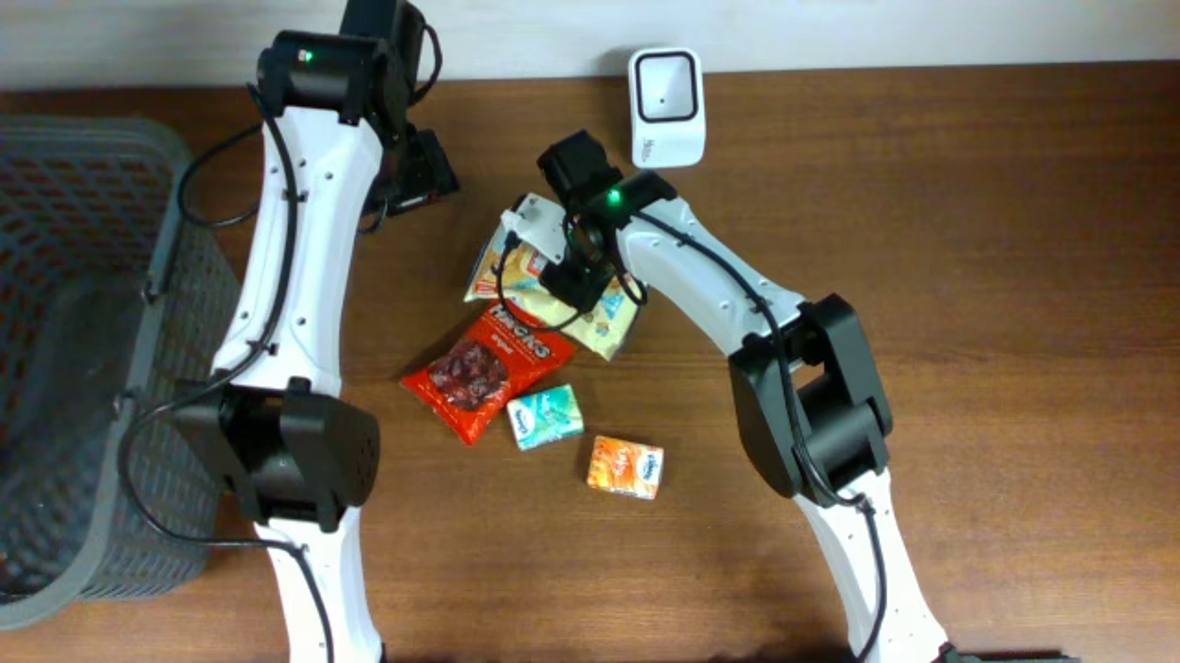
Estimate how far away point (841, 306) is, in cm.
56.9
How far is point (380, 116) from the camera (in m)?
0.564
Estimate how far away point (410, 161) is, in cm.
72.5
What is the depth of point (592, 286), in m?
0.880
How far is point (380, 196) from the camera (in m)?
0.695
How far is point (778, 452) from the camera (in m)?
0.572
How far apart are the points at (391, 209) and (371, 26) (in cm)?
16.0
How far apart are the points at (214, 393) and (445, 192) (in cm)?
31.7
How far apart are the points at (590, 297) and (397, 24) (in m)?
0.347
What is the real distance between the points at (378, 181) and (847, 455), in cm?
41.2
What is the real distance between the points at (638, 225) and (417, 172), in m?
0.199
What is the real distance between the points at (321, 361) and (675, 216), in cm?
30.8
